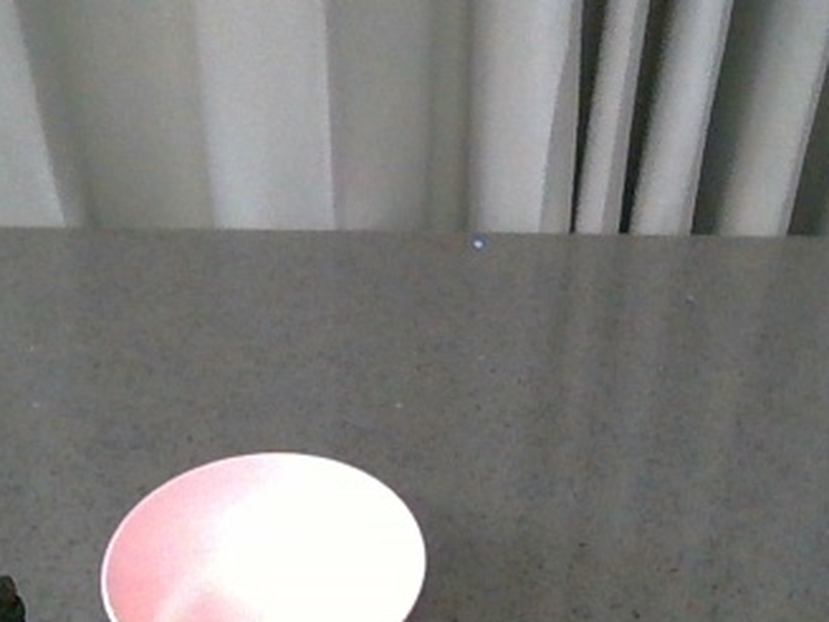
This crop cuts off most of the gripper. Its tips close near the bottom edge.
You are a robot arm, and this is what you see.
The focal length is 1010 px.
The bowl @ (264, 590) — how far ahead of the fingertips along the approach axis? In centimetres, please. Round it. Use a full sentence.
In the gripper's forward direction, the gap from the tips to the bowl @ (264, 590) measures 24 centimetres.
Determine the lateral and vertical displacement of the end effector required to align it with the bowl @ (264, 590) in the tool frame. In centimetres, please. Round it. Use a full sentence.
The sideways and vertical offset from the gripper's axis to the bowl @ (264, 590) is 5 centimetres to the left and 22 centimetres down.
